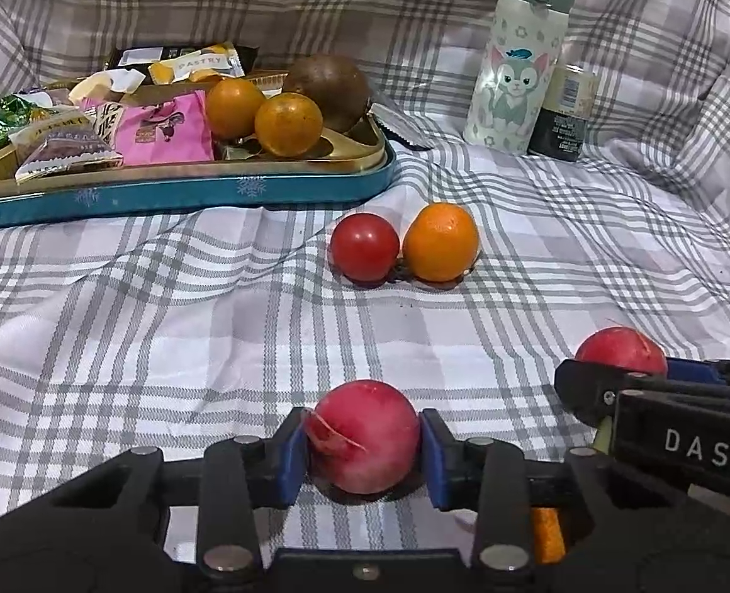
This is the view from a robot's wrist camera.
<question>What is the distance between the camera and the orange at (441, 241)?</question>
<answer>Estimated at 0.225 m.</answer>
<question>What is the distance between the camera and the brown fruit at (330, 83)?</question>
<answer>Estimated at 0.291 m.</answer>
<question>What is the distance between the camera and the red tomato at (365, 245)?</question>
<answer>Estimated at 0.223 m.</answer>
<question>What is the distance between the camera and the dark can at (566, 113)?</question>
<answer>Estimated at 0.387 m.</answer>
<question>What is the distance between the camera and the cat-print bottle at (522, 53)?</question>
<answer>Estimated at 0.341 m.</answer>
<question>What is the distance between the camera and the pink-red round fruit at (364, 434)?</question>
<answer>Estimated at 0.132 m.</answer>
